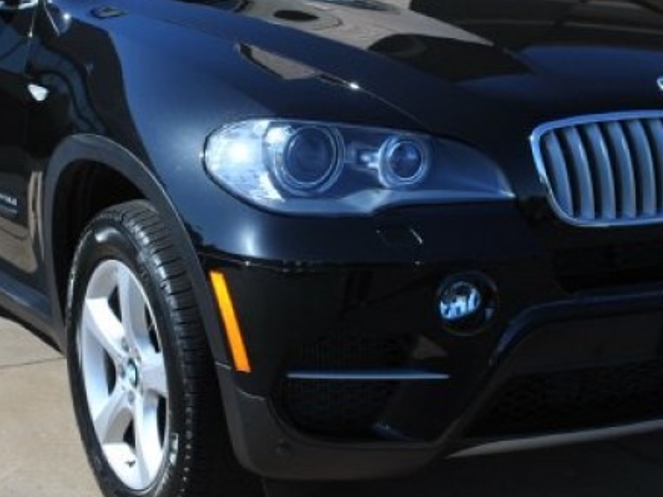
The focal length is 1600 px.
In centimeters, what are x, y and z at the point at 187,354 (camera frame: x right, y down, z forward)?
(-30, 22, 338)

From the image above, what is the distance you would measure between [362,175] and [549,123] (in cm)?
41

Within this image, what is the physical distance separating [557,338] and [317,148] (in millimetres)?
612

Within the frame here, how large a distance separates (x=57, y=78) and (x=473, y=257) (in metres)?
1.34

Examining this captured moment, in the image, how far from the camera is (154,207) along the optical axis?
3518mm

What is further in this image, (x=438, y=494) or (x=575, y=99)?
(x=438, y=494)

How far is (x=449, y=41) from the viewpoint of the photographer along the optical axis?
3631mm

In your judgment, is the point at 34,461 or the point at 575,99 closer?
the point at 575,99

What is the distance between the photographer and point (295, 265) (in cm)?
318

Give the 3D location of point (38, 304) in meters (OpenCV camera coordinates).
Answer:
(-0.79, 0.15, 4.28)

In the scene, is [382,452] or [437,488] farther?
[437,488]

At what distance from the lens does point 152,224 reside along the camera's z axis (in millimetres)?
3503

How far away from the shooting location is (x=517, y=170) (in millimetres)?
3292

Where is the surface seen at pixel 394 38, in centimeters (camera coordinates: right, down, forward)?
(14, -48, 363)

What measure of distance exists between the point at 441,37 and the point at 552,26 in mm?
310

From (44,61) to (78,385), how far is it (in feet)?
2.78

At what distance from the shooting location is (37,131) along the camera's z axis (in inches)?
161

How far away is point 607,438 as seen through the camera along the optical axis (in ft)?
11.2

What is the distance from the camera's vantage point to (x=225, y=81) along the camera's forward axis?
11.3 ft

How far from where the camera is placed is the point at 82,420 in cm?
396

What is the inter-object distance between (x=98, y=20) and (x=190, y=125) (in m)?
0.67
